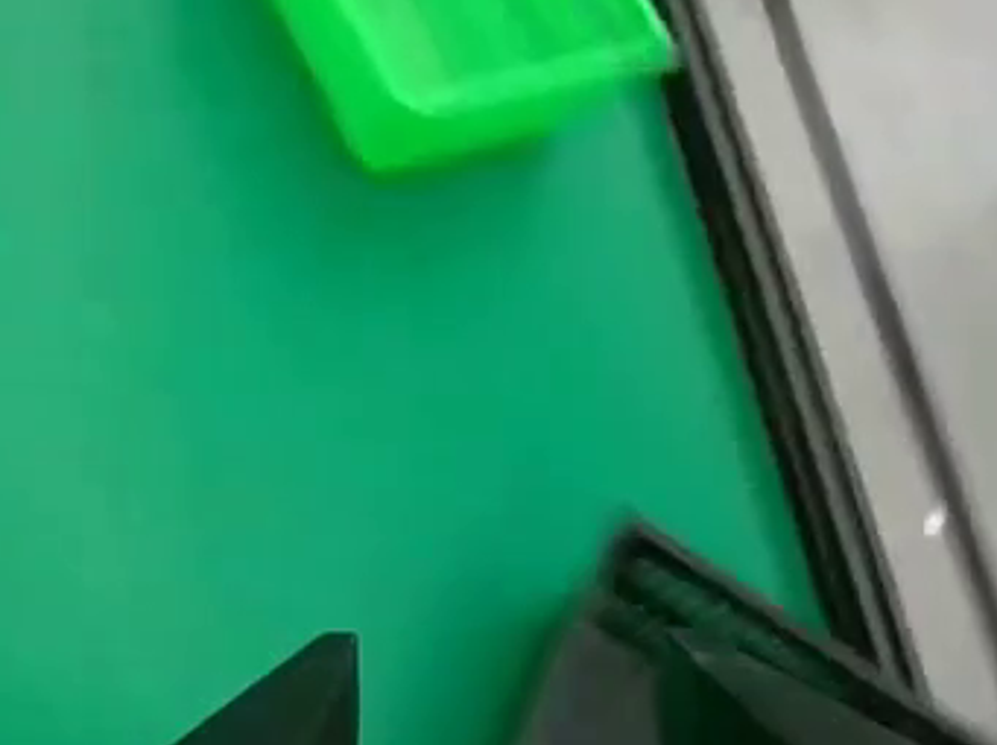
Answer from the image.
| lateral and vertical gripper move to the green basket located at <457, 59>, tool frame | right by 5 mm, up by 88 mm |
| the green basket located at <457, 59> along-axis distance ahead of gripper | 285 mm |
